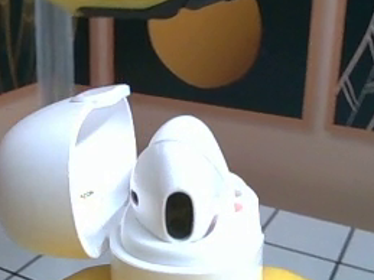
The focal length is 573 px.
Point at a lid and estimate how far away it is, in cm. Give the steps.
Position in the image: (61, 182)
Opposite edges: (64, 100), (64, 257)
Apparent span = 257 - 100 = 157 px
Actual span ~ 2.2 cm
Distance = focal length * actual span / apparent span = 573 * 2.2 / 157 = 8.0 cm
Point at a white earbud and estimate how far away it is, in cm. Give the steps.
Position in the image: (178, 188)
Opposite edges: (147, 148), (216, 217)
Apparent span = sqrt((216 - 147)**2 + (217 - 148)**2) = 98 px
Actual span ~ 1.2 cm
Distance = focal length * actual span / apparent span = 573 * 1.2 / 98 = 7.0 cm
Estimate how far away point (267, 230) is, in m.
0.716
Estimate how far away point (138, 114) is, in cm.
91.6
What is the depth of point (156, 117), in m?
0.902
